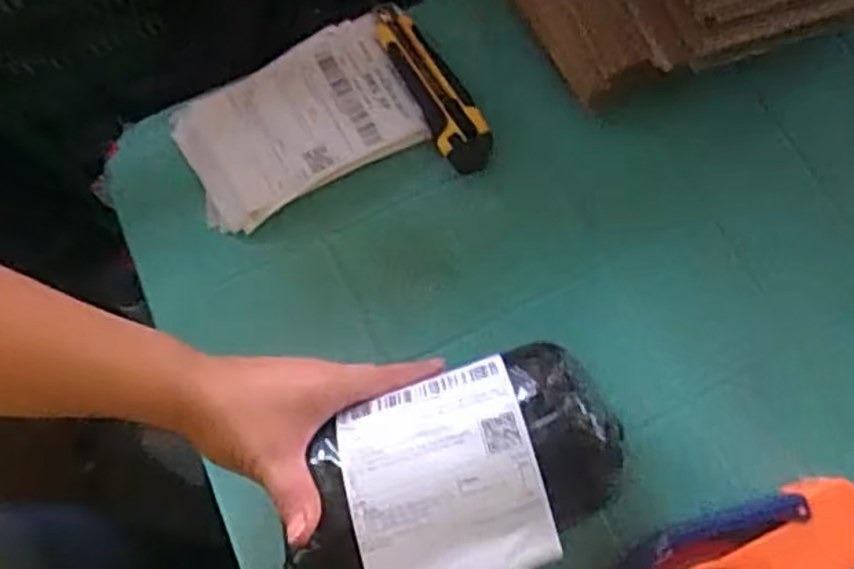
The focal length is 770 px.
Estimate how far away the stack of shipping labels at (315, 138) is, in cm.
57.9
